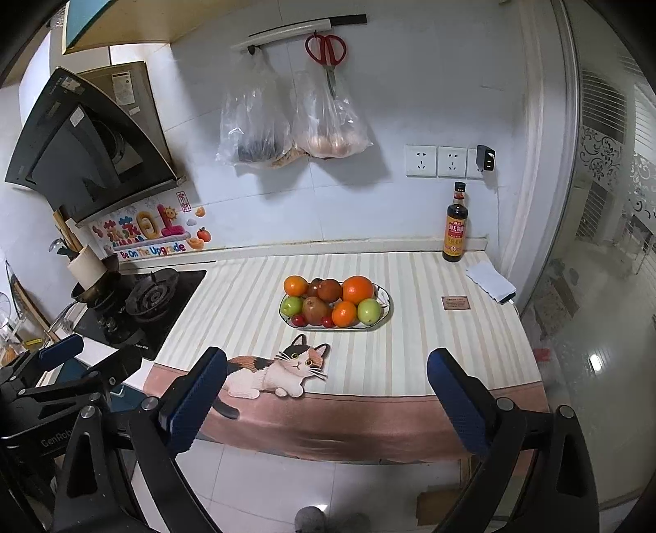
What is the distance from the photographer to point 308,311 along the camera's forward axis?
58.3 cm

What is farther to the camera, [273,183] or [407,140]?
[273,183]

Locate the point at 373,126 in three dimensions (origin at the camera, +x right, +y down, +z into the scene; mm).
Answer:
(123, -390, 562)

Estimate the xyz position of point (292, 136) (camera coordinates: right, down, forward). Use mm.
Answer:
(-85, -355, 563)

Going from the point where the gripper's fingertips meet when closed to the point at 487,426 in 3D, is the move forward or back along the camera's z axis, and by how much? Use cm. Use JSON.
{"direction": "back", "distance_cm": 7.1}

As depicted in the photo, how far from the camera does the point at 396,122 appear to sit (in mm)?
543

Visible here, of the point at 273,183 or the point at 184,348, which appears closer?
the point at 184,348

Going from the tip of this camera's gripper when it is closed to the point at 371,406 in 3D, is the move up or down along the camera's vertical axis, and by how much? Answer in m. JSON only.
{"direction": "down", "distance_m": 0.211}

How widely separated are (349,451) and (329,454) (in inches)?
2.31

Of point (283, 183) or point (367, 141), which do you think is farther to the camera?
point (283, 183)

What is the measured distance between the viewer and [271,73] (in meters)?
0.443

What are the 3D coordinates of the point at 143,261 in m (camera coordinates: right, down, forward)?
(-0.877, -0.082, 0.993)

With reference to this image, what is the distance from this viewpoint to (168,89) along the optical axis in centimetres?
49.4

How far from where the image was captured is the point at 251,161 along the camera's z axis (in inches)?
21.97

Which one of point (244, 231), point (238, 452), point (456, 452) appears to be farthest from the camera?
point (238, 452)

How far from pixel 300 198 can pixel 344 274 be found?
264mm

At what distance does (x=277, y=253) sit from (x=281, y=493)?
108.9cm

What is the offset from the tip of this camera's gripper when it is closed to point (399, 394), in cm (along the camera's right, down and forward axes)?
(14.6, 19.3, 32.3)

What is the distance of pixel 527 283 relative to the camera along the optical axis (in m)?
0.630

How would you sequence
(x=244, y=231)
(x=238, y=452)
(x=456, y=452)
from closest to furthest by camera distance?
(x=456, y=452) < (x=244, y=231) < (x=238, y=452)

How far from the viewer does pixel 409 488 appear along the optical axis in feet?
2.623

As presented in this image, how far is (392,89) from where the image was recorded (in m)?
0.484

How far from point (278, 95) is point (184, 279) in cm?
71.8

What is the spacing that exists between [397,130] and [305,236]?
1.460 feet

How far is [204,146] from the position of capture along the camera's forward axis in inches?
24.96

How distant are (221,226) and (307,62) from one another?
612mm

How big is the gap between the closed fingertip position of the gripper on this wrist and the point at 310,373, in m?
0.428
